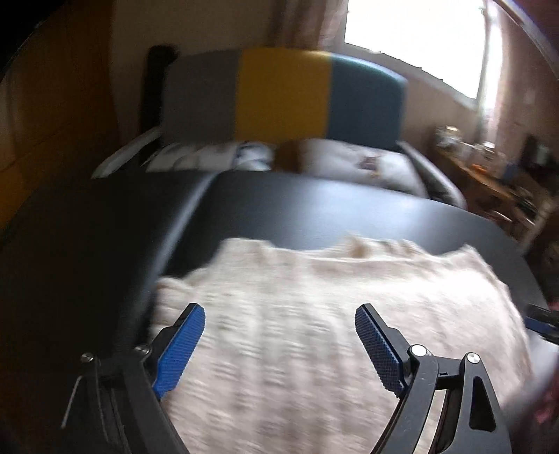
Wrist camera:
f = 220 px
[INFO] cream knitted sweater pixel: column 314, row 314
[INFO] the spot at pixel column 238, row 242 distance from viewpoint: 9 inches
